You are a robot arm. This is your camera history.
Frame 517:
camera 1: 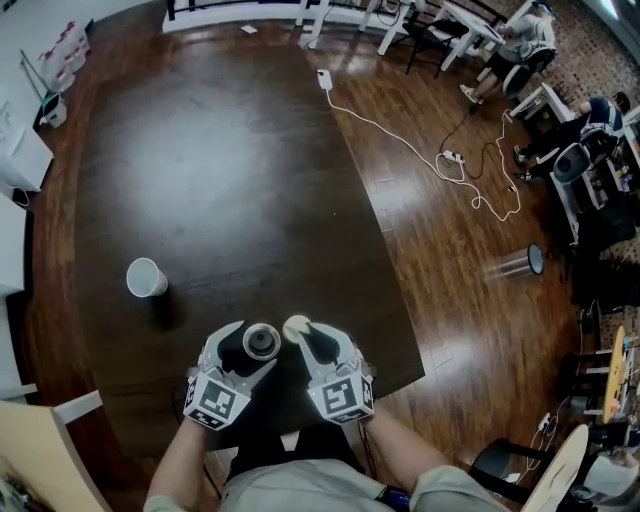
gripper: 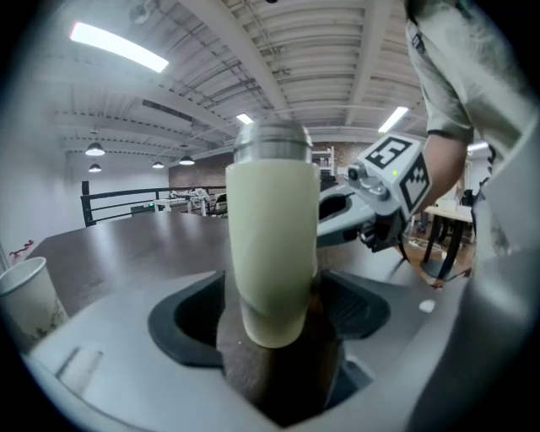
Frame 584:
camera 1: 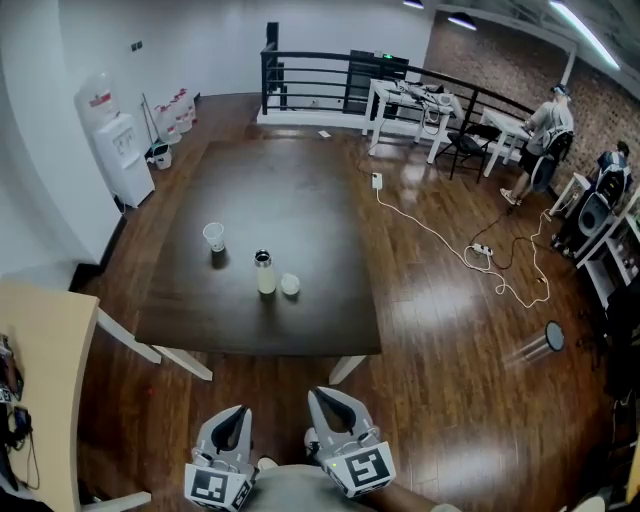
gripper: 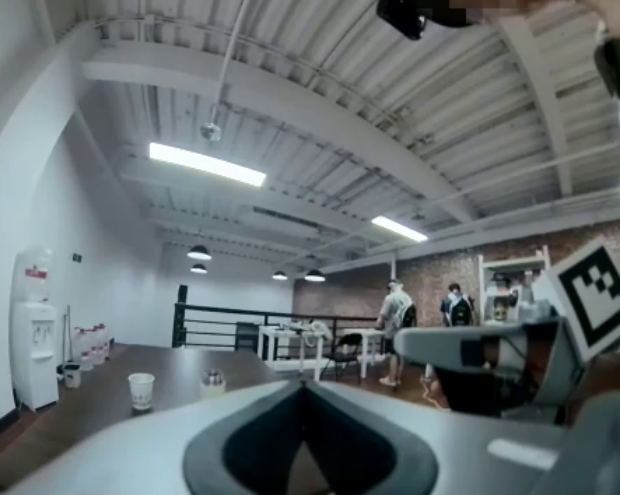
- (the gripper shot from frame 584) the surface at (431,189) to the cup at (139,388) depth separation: 207 cm
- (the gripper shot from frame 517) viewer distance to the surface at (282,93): 204 cm
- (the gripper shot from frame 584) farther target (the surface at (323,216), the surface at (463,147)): the surface at (323,216)
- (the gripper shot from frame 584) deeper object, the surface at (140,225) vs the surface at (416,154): the surface at (140,225)
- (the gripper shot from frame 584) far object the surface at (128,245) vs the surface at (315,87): the surface at (128,245)
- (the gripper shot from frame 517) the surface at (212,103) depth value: 221 cm
